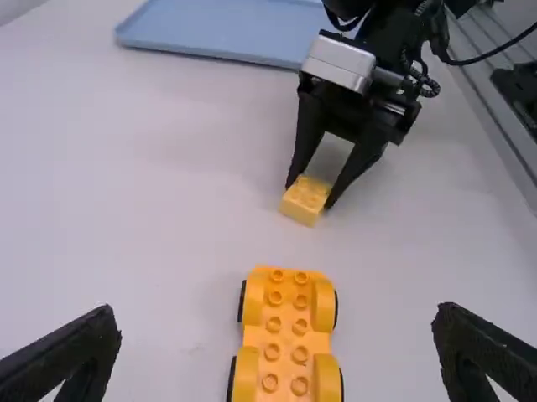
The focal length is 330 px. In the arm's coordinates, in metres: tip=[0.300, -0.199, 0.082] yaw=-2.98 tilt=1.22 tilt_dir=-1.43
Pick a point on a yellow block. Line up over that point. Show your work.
Yellow block: at (304, 198)
Where the gripper would land: below the picture
Offset right in the picture ≈ 0.027 m
Offset up in the picture ≈ 0.149 m
Picture right, in the arm's axes = (cos(yaw), sin(yaw)) = (cos(-2.98), sin(-2.98)) = (-0.987, -0.161)
Picture up, in the arm's axes = (-sin(yaw), cos(yaw)) = (0.161, -0.987)
Move = offset right × picture right + offset up × picture up = 0.027 × (-0.987, -0.161) + 0.149 × (0.161, -0.987) = (-0.003, -0.151) m
Goal = tip + move = (0.300, -0.199) + (-0.003, -0.151) = (0.297, -0.350) m
Distance to move = √((-0.003)² + (-0.151)²) = 0.151 m
Lined up to begin with (within 0.02 m)? 0.151 ≥ 0.02, so no
